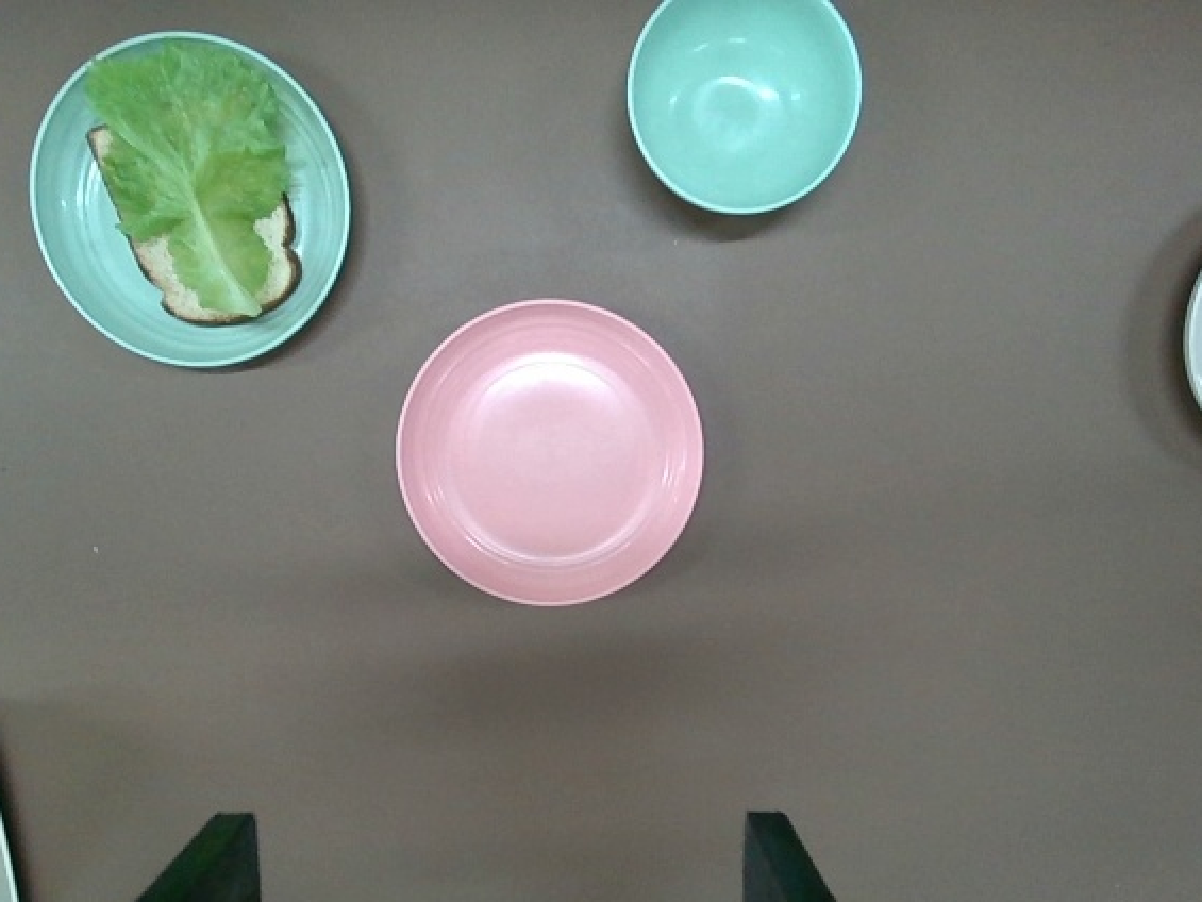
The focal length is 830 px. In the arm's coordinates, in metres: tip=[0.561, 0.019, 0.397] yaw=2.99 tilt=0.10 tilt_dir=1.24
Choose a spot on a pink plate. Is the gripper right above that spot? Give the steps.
Pink plate: pixel (552, 449)
Where the gripper would land: (550, 501)
Gap right in the image ≈ 0.002 m
Gap up in the image ≈ 0.035 m
Image right, in the arm's axes = (cos(yaw), sin(yaw)) = (cos(2.99), sin(2.99)) = (-0.989, 0.151)
Image up, in the arm's axes = (-sin(yaw), cos(yaw)) = (-0.151, -0.989)
Move = gap right * image right + gap up * image up = 0.002 * (-0.989, 0.151) + 0.035 * (-0.151, -0.989) = (-0.007, -0.034) m
New position = tip + move = (0.561, 0.019) + (-0.007, -0.034) = (0.554, -0.015) m
Distance to move = sqrt((-0.007)^2 + (-0.034)^2) = 0.035 m
Lined up (within 0.02 m)? 0.035 >= 0.02, so no
